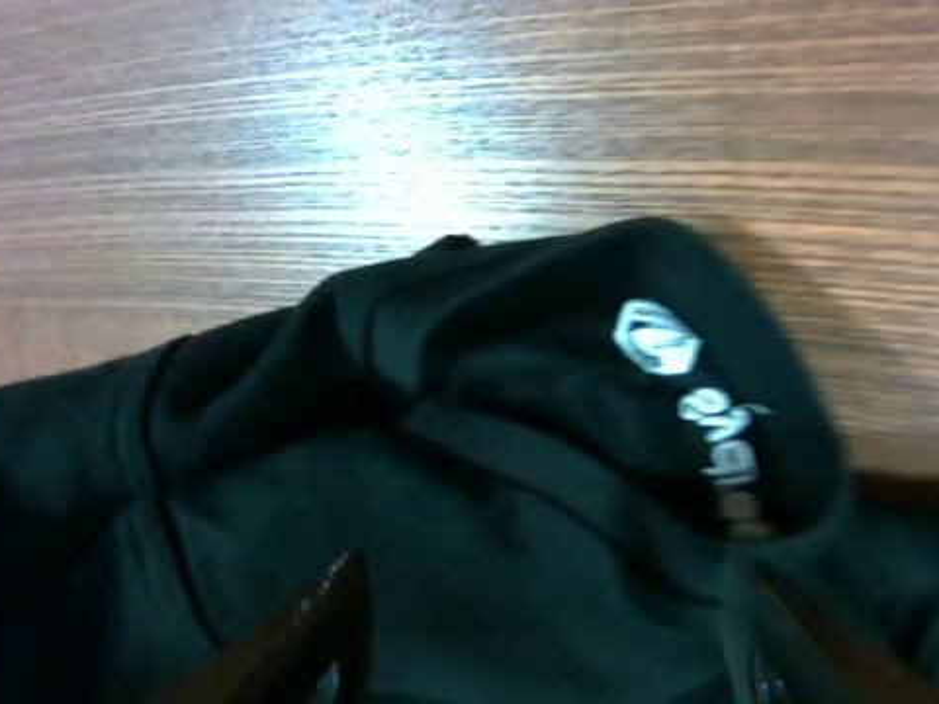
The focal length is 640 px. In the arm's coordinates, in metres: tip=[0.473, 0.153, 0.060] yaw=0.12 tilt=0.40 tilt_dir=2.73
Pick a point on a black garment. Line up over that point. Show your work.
Black garment: at (425, 423)
Going straight down, the gripper lands at: (644, 450)
Offset right in the picture ≈ -0.056 m
Offset up in the picture ≈ 0.001 m
Picture right, in the arm's axes = (cos(yaw), sin(yaw)) = (cos(0.12), sin(0.12)) = (0.993, 0.120)
Picture up, in the arm's axes = (-sin(yaw), cos(yaw)) = (-0.120, 0.993)
Move = offset right · picture right + offset up · picture up = -0.056 · (0.993, 0.120) + 0.001 · (-0.120, 0.993) = (-0.056, -0.006) m
Goal = tip + move = (0.473, 0.153) + (-0.056, -0.006) = (0.417, 0.147) m
Distance to move = √((-0.056)² + (-0.006)²) = 0.056 m
Lined up before moving (within 0.02 m)? 0.056 ≥ 0.02, so no
